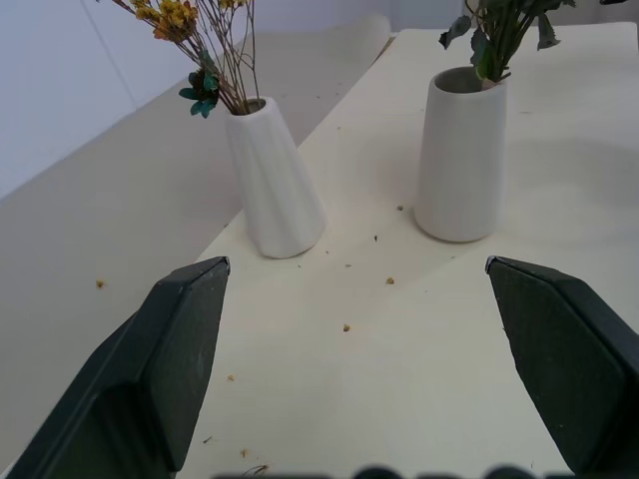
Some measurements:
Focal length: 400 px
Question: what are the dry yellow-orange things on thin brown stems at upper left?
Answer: dried flowers

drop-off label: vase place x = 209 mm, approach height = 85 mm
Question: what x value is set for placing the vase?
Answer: 209 mm

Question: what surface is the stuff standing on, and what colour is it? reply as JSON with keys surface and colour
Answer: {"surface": "tabletop", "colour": "off-white"}

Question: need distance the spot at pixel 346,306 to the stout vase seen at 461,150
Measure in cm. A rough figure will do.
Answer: ~16cm.

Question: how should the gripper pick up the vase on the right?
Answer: gently around the body, keep it upright

